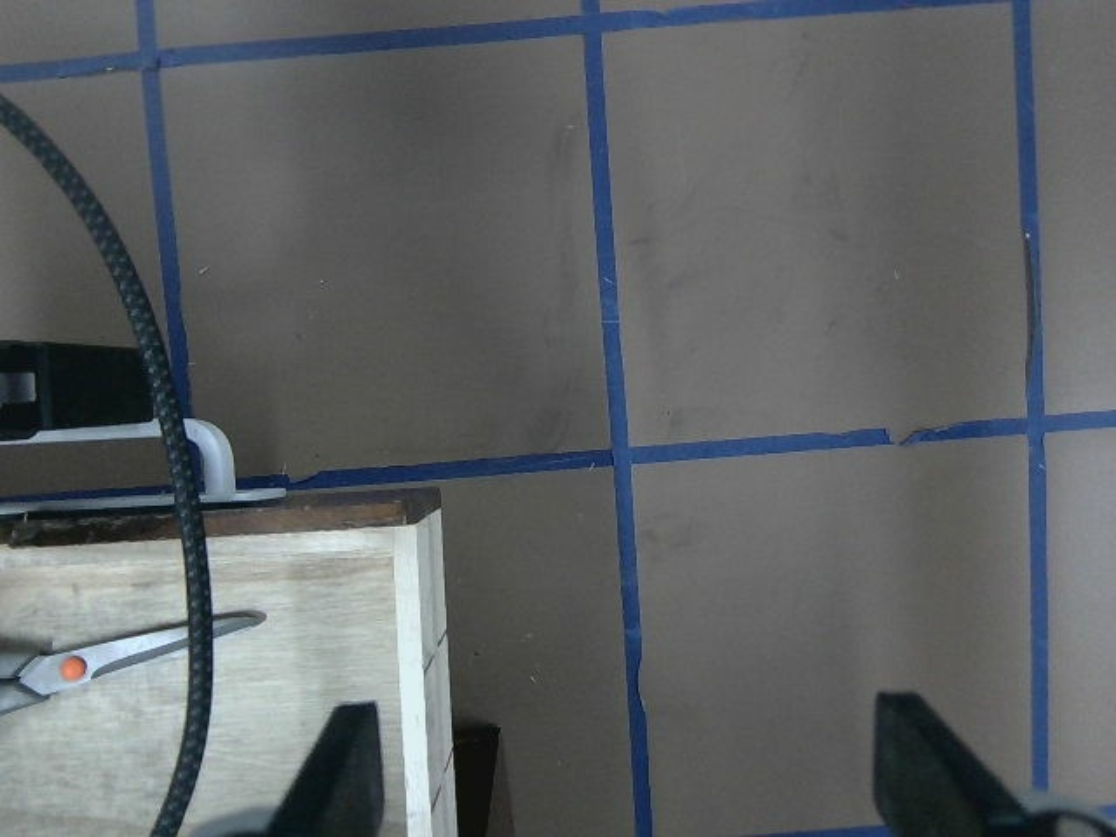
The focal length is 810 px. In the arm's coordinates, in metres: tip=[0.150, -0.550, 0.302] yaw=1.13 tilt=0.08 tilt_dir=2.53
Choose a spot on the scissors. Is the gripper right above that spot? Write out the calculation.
Scissors: at (32, 675)
Going straight down, the gripper lands at: (581, 507)
Offset right in the picture ≈ -0.240 m
Offset up in the picture ≈ -0.049 m
Picture right, in the arm's axes = (cos(yaw), sin(yaw)) = (cos(1.13), sin(1.13)) = (0.427, 0.904)
Picture up, in the arm's axes = (-sin(yaw), cos(yaw)) = (-0.904, 0.427)
Move = offset right × picture right + offset up × picture up = -0.240 × (0.427, 0.904) + (-0.049) × (-0.904, 0.427) = (-0.058, -0.238) m
Target = tip + move = (0.150, -0.550) + (-0.058, -0.238) = (0.092, -0.788) m
Length of the move = √((-0.058)² + (-0.238)²) = 0.245 m
Lined up (within 0.02 m)? 0.245 ≥ 0.02, so no
